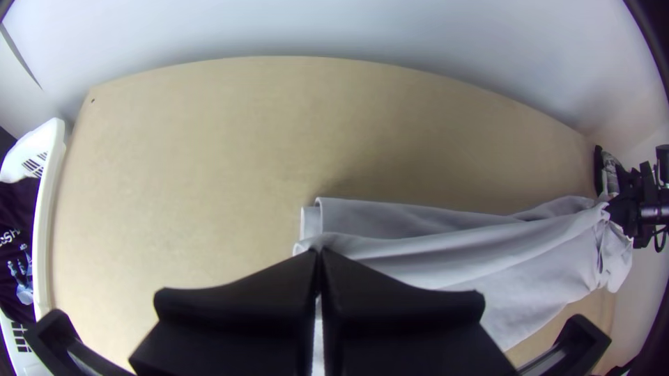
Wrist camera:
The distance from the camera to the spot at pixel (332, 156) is 193 millimetres.
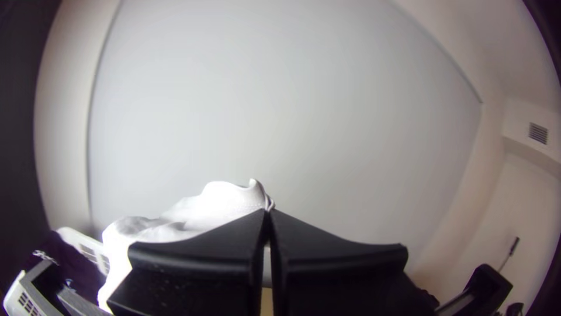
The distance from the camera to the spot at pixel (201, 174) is 643 millimetres.
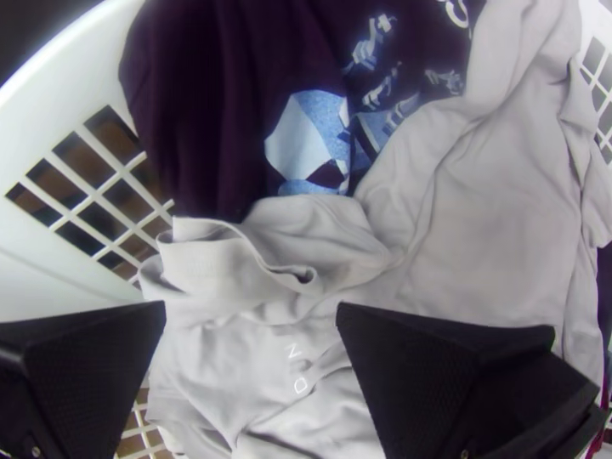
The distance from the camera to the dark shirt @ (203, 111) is 111 millimetres.
